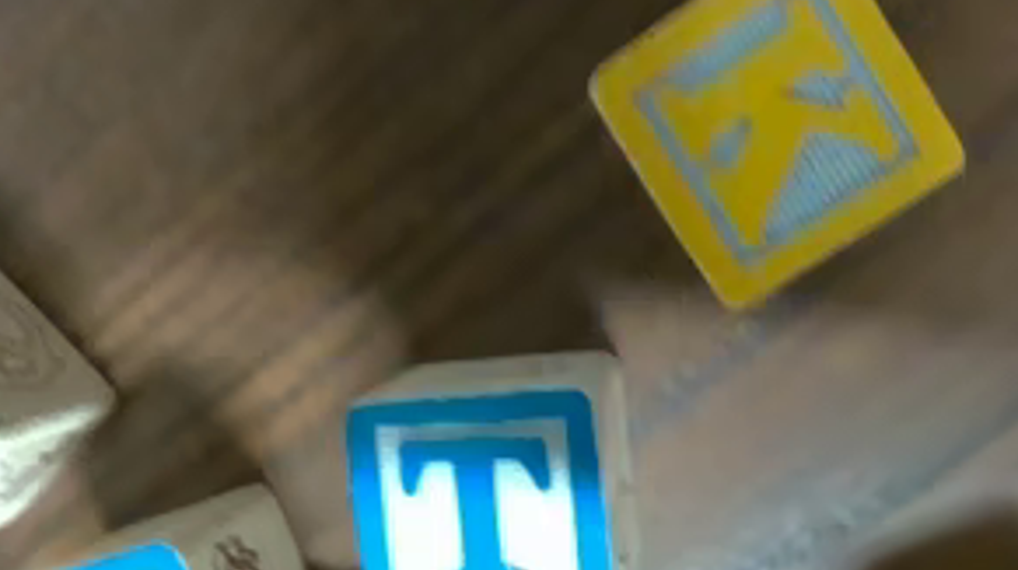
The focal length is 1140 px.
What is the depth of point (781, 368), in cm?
15.8
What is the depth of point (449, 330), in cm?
16.3
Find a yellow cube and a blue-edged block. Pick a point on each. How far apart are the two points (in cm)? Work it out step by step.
Yellow cube: pixel (764, 99), depth ≈ 12.1 cm
Blue-edged block: pixel (495, 512), depth ≈ 13.4 cm
Difference in the image plane ≈ 5.4 cm
Depth difference = 13.4 − 12.1 = 1.3 cm
Total distance = √(difference in the image plane² + depth difference²) = √(5.4² + 1.3²) = 5.6 cm
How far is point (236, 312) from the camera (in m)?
0.17
